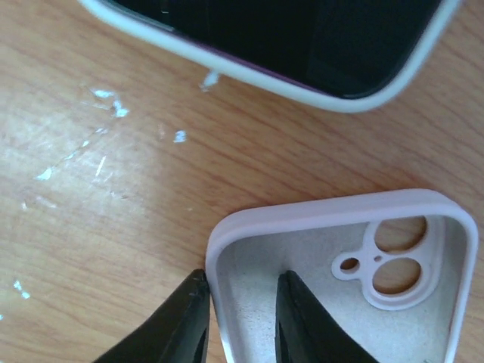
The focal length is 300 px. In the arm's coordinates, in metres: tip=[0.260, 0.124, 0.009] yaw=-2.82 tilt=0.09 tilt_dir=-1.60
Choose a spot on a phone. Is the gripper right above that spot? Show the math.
Phone: pixel (336, 49)
Spot straight below the gripper: (246, 280)
Offset right in the image: about 0.018 m
Offset up in the image: about 0.068 m
Image right, in the arm's axes = (cos(yaw), sin(yaw)) = (cos(-2.82), sin(-2.82)) = (-0.949, -0.316)
Image up, in the arm's axes = (-sin(yaw), cos(yaw)) = (0.316, -0.949)
Move = offset right * image right + offset up * image up = 0.018 * (-0.949, -0.316) + 0.068 * (0.316, -0.949) = (0.004, -0.070) m
Goal = tip + move = (0.260, 0.124) + (0.004, -0.070) = (0.264, 0.054) m
Length of the move = sqrt(0.004^2 + (-0.070)^2) = 0.070 m
Lined up (within 0.02 m)? 0.070 >= 0.02, so no
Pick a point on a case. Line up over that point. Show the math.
Case: pixel (160, 35)
Spot straight below the gripper: (246, 280)
Offset right in the image: about -0.017 m
Offset up in the image: about 0.071 m
Image right, in the arm's axes = (cos(yaw), sin(yaw)) = (cos(-2.82), sin(-2.82)) = (-0.949, -0.316)
Image up, in the arm's axes = (-sin(yaw), cos(yaw)) = (0.316, -0.949)
Move = offset right * image right + offset up * image up = -0.017 * (-0.949, -0.316) + 0.071 * (0.316, -0.949) = (0.039, -0.062) m
Goal = tip + move = (0.260, 0.124) + (0.039, -0.062) = (0.299, 0.062) m
Length of the move = sqrt(0.039^2 + (-0.062)^2) = 0.073 m
Lined up before the move (within 0.02 m)? 0.073 >= 0.02, so no
